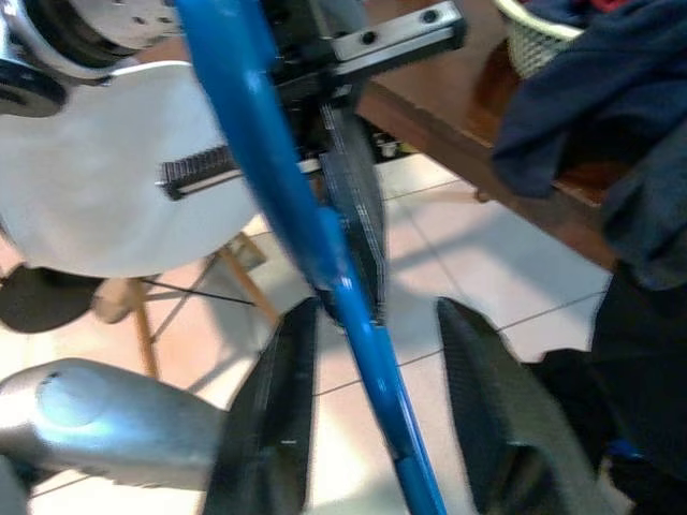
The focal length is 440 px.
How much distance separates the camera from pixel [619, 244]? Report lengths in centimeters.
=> 32.0 cm
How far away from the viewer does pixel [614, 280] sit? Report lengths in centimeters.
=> 34.6 cm
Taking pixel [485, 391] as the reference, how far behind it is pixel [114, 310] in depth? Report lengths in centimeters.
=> 95.0 cm
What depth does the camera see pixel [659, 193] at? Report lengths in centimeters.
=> 32.4 cm
